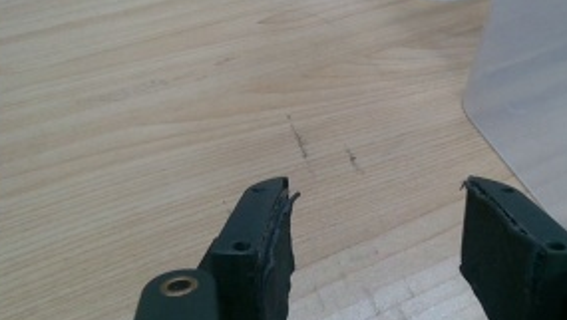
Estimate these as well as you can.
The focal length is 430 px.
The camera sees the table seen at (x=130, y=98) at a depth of 24.7 centimeters.
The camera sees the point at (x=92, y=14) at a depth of 29.4 centimeters.
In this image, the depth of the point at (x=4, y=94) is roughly 25.6 centimeters.
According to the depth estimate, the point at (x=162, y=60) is 26.3 centimeters from the camera.
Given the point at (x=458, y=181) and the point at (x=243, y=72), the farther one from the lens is the point at (x=243, y=72).
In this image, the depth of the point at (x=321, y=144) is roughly 21.7 centimeters.
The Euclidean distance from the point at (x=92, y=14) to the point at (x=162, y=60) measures 6.8 centimeters.
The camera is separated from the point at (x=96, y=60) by 26.7 centimeters.
